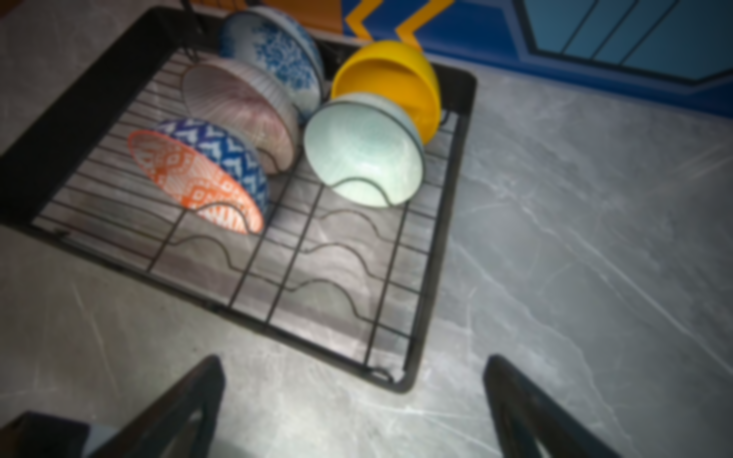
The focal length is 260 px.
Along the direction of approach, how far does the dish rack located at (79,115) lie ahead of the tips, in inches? 10
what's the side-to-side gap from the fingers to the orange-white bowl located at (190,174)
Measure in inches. left: 7
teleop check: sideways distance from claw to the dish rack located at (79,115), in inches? left: 12
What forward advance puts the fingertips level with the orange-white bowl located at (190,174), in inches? 8
